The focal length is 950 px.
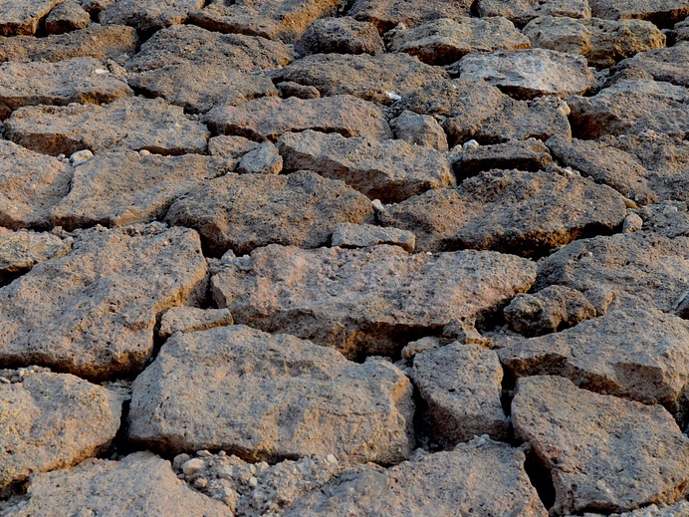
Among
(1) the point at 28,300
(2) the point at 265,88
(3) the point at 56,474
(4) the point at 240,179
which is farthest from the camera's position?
(2) the point at 265,88

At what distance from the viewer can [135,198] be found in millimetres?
2175

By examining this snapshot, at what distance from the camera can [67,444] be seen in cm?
157

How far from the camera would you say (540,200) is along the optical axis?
217 centimetres

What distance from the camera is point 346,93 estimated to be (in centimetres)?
262

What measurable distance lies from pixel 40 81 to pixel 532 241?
1432mm

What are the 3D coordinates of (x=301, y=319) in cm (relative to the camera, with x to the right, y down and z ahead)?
(-8, 12, 184)

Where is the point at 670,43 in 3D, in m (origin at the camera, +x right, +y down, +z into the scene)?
(1.04, -0.69, 2.99)

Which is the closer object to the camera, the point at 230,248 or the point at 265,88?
the point at 230,248

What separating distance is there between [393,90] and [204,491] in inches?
57.6

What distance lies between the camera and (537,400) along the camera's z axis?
1.64 m

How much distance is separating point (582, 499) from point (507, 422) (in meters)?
0.19

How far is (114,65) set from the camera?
108 inches

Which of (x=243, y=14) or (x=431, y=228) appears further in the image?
(x=243, y=14)

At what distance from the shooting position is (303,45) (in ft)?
9.60

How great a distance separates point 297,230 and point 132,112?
688 millimetres

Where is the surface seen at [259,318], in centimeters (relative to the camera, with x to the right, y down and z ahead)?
(-17, 12, 185)

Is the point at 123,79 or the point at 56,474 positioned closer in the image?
the point at 56,474

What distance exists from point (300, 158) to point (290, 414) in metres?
0.86

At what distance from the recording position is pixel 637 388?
66.1 inches

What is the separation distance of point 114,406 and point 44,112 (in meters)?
1.10

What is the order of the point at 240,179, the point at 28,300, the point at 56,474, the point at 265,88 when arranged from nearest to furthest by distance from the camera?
1. the point at 56,474
2. the point at 28,300
3. the point at 240,179
4. the point at 265,88

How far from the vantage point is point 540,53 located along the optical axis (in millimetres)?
2821
